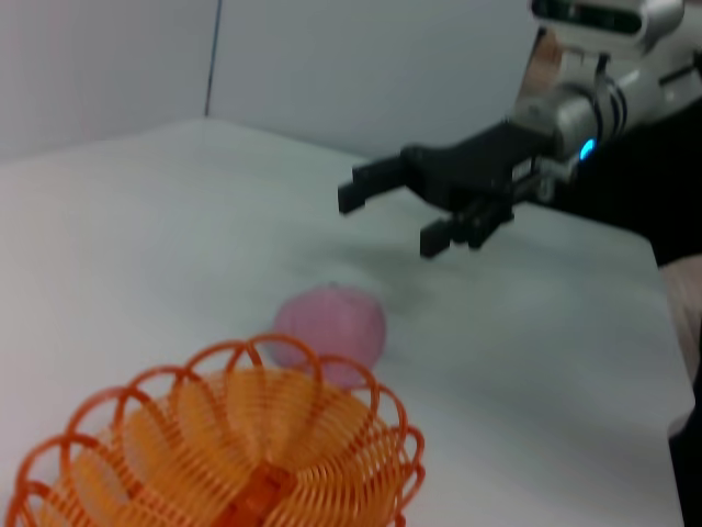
Query: Work out how far pixel <637, 484> is from pixel <155, 130>.
a) 164.5cm b) 103.0cm c) 64.5cm d) 40.4cm
Result: c) 64.5cm
Query: the depth at pixel <246, 505>?
a) 14.5cm b) 27.5cm
Result: b) 27.5cm
Query: Say which is nearer to the lens: pixel <155, 130> or pixel <542, 268>.
a) pixel <542, 268> b) pixel <155, 130>
Result: a) pixel <542, 268>
